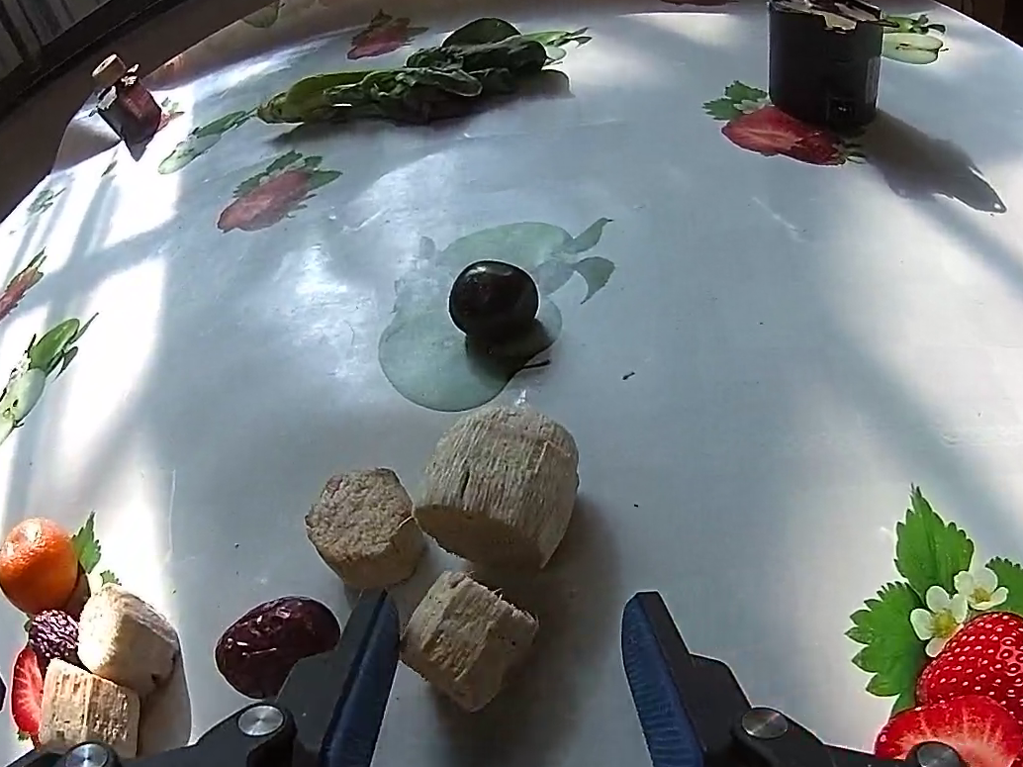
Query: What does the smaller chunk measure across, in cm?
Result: That'd be about 2.3 cm.
